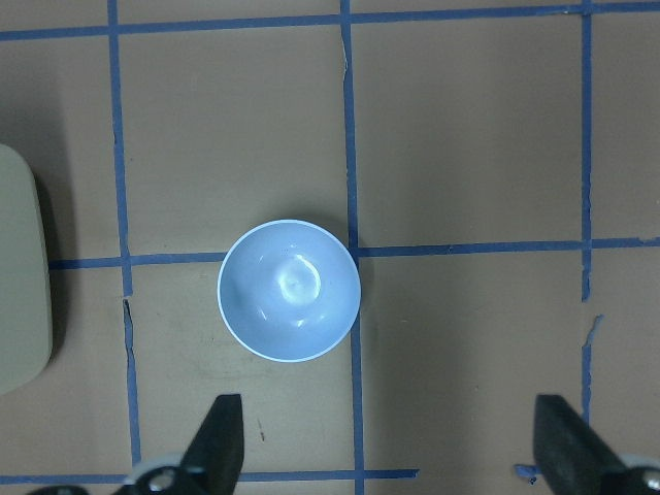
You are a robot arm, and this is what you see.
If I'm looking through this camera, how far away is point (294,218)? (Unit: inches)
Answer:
Around 20.1 in.
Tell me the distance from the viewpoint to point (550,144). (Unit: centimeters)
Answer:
Around 49.3 cm.
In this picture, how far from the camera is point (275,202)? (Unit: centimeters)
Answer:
Around 50.9 cm.
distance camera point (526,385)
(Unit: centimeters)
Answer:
Around 50.9 cm.
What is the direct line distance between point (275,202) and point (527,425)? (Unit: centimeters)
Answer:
Around 35.9 cm.
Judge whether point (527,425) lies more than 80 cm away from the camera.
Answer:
Nope.
